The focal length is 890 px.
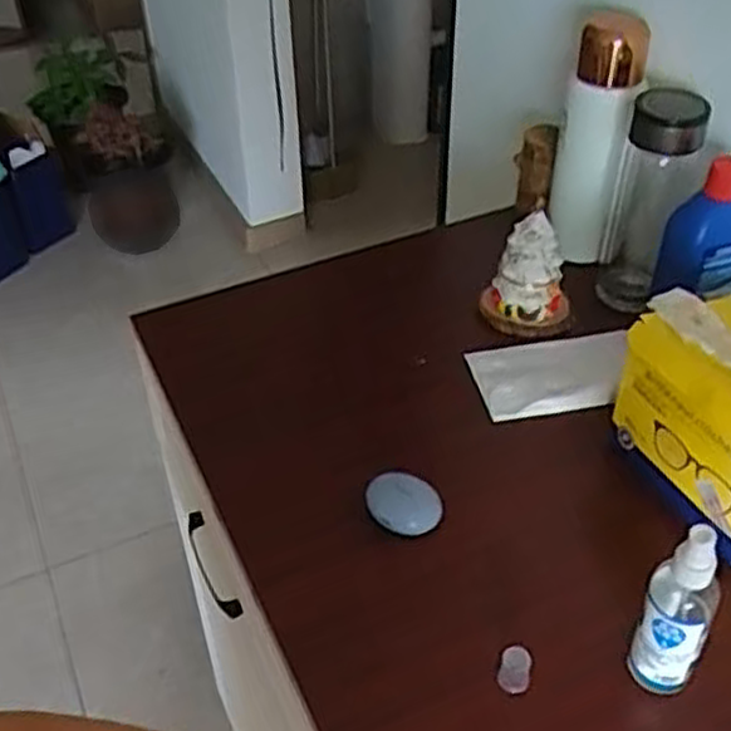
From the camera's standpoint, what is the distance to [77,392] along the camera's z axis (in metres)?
1.857

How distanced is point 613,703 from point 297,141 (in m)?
1.992

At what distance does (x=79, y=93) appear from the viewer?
2333 millimetres

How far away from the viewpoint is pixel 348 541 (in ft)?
2.167

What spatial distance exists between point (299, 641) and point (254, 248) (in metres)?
1.865

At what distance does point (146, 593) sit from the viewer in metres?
1.581

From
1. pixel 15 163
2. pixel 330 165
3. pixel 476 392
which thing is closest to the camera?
pixel 476 392

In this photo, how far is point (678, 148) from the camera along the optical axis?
2.513 feet

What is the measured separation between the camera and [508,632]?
611mm

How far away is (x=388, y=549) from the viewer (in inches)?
25.84

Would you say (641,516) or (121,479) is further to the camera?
(121,479)

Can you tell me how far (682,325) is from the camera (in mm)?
658

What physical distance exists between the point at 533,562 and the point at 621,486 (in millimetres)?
102

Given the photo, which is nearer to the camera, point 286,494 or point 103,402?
point 286,494

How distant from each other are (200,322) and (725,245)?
0.479 meters

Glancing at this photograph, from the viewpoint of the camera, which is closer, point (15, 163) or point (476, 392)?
point (476, 392)

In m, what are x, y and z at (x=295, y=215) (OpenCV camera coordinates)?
(-0.185, -0.398, 2.355)

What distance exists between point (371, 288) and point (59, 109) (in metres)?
1.638

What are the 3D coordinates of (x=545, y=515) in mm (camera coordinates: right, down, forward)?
(138, 115, 686)

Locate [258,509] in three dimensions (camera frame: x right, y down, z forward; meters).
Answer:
(-0.083, 0.111, 0.684)

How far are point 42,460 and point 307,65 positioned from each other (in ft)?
4.343

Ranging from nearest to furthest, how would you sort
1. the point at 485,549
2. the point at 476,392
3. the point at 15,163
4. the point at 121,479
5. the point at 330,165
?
the point at 485,549
the point at 476,392
the point at 121,479
the point at 15,163
the point at 330,165

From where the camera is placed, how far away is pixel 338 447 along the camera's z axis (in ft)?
2.414
